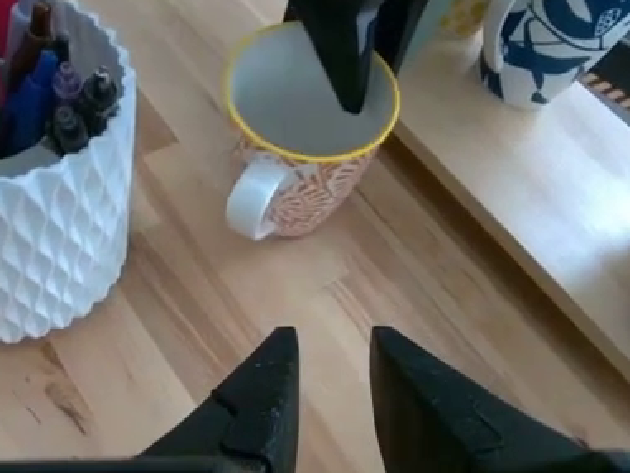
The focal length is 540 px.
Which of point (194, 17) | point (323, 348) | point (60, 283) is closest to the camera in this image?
point (60, 283)

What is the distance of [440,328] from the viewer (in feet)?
1.118

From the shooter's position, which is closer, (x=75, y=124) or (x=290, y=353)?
(x=290, y=353)

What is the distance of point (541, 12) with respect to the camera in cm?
35.6

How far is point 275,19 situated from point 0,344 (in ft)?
1.130

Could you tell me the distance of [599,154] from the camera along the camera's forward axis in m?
0.421

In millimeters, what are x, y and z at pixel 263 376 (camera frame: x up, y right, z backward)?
(-21, -8, -79)

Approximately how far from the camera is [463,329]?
0.346m

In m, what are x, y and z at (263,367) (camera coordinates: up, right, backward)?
(-0.021, -0.008, -0.083)

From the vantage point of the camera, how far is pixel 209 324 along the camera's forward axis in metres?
0.294

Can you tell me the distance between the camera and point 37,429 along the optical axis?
239 millimetres

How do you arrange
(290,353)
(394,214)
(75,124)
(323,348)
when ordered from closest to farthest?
(290,353) < (75,124) < (323,348) < (394,214)

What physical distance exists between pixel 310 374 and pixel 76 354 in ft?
0.404

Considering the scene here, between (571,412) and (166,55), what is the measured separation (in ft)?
1.219

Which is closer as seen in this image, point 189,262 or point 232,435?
point 232,435

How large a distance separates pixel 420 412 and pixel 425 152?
0.307 meters

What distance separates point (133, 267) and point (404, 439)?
0.806 feet

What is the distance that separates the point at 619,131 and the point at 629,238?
117mm

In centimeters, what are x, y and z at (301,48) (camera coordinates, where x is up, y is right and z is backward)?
(9.8, -0.7, -28.4)

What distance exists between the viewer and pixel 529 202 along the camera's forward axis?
0.365 metres

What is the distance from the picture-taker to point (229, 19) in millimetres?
451

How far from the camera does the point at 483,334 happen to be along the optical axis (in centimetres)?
34.8
